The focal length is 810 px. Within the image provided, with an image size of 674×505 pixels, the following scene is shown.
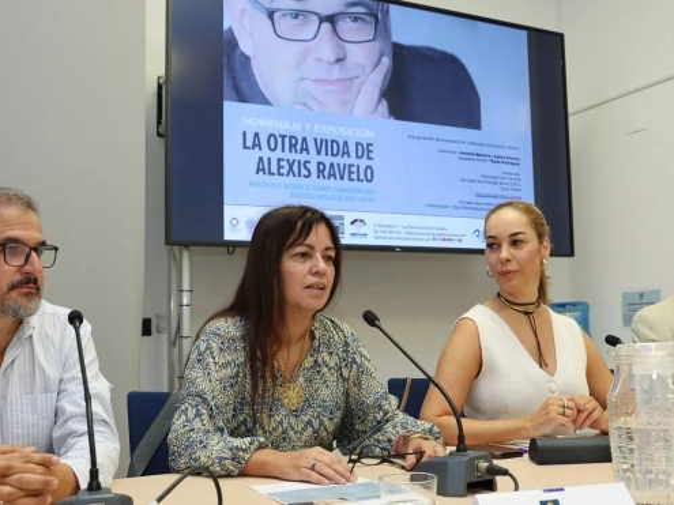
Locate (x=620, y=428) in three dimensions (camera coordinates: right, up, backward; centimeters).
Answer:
(42, -26, -118)

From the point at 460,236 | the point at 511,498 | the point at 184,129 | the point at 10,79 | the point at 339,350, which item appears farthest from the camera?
the point at 460,236

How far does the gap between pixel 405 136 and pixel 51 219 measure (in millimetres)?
1780

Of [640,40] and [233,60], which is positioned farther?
[640,40]

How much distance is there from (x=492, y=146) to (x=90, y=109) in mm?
2085

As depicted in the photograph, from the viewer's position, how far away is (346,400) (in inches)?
81.4

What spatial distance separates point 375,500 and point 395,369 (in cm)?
263

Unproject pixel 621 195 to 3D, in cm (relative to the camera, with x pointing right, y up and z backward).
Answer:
(148, 30, -416)

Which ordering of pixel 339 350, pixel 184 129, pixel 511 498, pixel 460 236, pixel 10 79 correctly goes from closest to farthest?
pixel 511 498
pixel 339 350
pixel 10 79
pixel 184 129
pixel 460 236

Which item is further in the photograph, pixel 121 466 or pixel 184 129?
pixel 184 129

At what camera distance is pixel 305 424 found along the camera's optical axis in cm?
194

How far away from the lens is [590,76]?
439 cm

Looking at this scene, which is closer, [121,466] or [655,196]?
[121,466]

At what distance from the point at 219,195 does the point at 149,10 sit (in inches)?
36.3

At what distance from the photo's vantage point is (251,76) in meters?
3.43

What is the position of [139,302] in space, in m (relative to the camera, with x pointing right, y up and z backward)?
(-0.64, -0.16, -2.65)

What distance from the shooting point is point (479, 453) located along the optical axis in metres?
1.37

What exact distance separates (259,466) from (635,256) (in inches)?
119

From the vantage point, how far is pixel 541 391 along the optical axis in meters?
2.23

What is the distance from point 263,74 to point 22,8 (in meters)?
1.13

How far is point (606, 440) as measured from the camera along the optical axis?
1.65m

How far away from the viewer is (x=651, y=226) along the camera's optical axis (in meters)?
4.00

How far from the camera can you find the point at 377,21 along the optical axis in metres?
3.74
